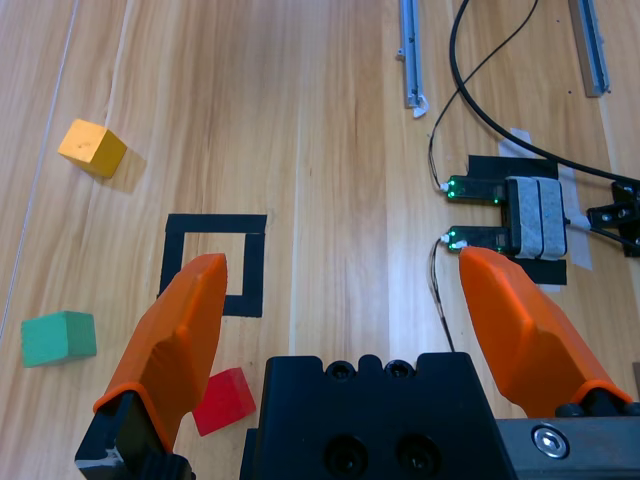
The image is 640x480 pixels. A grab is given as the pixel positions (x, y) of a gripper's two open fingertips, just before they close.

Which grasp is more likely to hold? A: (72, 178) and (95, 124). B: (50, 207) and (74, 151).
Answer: A

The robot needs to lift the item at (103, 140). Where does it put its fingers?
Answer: [[102, 118], [111, 190]]

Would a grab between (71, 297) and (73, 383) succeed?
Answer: Yes

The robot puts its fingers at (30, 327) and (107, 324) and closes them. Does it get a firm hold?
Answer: Yes

